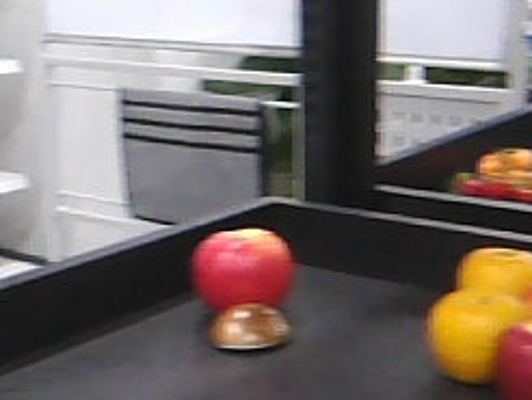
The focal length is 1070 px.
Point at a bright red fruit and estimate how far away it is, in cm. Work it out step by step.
Pixel: (245, 264)
Edges: (193, 272), (292, 264)
Span in pixels = sqrt((292 - 193)^2 + (272 - 264)^2) = 99 px
Actual span ≈ 9.5 cm
Depth = focal length * actual span / span in pixels = 1070 * 9.5 / 99 = 102.7 cm
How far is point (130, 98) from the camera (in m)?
2.32
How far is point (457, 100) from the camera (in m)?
1.85
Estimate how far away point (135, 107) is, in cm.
231.6
